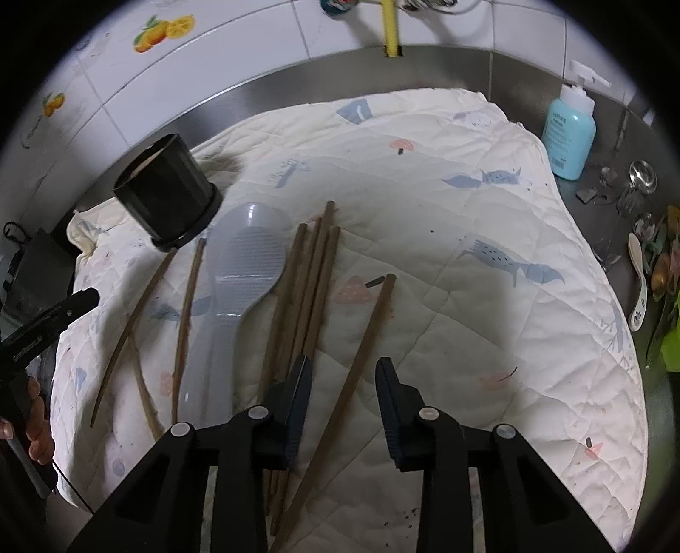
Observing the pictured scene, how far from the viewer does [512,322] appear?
0.487ft

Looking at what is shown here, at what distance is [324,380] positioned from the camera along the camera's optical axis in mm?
158

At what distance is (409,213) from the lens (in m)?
0.213

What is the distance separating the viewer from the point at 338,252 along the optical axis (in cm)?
20.6

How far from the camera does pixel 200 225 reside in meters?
0.264

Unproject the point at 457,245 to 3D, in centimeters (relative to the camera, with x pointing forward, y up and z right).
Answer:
(18.5, 3.7, 9.0)

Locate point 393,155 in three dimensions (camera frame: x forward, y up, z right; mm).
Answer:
(259, 154, 58)

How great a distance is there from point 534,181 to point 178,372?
14.95 inches

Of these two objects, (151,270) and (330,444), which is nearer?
(330,444)

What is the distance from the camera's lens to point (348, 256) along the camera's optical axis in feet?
0.664

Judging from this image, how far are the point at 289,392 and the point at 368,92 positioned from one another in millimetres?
405

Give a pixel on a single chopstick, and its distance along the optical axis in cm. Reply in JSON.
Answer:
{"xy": [361, 353], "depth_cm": 15.9}

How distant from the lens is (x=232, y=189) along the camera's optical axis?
0.972ft

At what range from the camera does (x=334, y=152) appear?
28.2 centimetres

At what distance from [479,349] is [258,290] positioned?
0.164 m

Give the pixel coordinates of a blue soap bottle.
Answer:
(568,132)

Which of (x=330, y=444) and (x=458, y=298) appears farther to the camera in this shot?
(x=458, y=298)

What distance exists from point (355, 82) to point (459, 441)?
419 millimetres

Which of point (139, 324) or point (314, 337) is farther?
point (139, 324)
